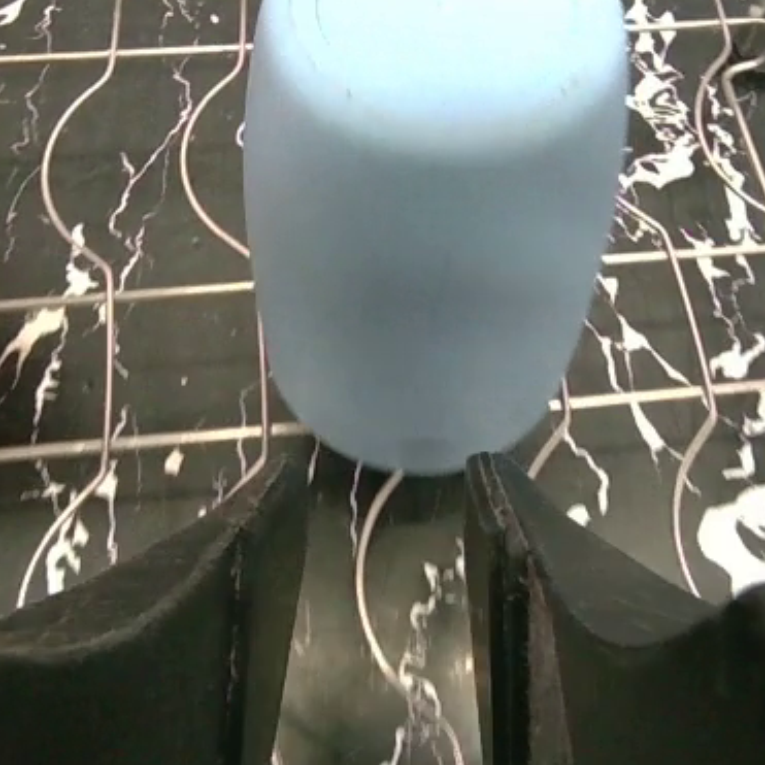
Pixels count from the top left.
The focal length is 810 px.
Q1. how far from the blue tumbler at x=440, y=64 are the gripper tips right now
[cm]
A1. 7

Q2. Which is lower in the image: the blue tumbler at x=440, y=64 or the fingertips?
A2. the fingertips

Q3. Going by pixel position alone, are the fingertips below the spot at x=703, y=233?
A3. yes

